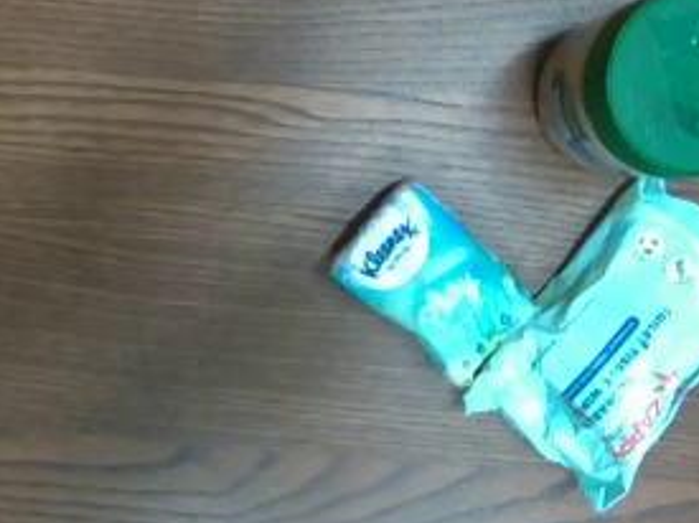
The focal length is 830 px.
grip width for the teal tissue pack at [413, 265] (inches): 1.8
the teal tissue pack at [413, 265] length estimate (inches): 2.8
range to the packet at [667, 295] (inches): 13.0
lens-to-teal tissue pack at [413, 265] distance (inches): 13.0
